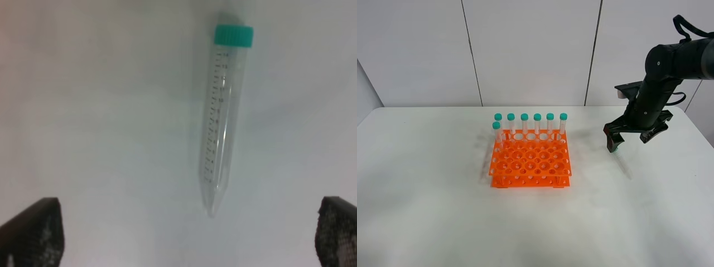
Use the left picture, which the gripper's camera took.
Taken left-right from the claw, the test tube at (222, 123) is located 28 mm right.
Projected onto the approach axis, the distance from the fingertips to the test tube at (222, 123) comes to 102 mm.
